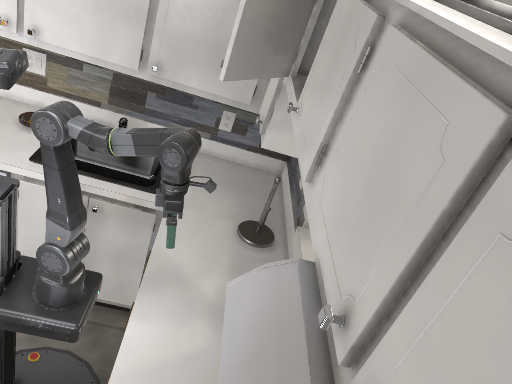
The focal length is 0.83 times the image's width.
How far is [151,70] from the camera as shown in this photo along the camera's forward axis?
201.4 centimetres

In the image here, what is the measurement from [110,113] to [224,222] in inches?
38.64

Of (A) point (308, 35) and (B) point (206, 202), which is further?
(B) point (206, 202)

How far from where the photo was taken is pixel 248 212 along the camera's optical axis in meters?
2.22

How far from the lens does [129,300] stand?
2.42 m

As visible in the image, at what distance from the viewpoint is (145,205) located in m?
2.05

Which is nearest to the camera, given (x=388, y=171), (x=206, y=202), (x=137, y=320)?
(x=388, y=171)

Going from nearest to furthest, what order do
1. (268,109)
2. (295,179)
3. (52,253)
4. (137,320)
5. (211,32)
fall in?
(52,253) < (137,320) < (268,109) < (211,32) < (295,179)

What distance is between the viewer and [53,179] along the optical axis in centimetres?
117.0

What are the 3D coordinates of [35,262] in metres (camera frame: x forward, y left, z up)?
(1.500, 0.772, -0.247)

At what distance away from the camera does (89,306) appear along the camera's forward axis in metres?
1.43

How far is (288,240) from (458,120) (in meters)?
1.70

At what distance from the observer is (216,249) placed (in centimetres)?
190.0

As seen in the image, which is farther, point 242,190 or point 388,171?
point 242,190

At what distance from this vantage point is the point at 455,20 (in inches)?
21.09

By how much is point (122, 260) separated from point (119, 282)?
16.4 centimetres

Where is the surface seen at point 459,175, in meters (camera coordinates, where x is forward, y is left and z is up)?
(0.401, -0.190, 0.015)

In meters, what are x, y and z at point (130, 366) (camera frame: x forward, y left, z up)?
(1.323, 0.388, -0.539)

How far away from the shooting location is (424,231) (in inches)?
17.01

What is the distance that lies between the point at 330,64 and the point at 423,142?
0.55 meters

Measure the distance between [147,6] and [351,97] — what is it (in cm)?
137.6

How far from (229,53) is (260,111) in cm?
76.8

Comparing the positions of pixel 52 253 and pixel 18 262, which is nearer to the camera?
pixel 52 253
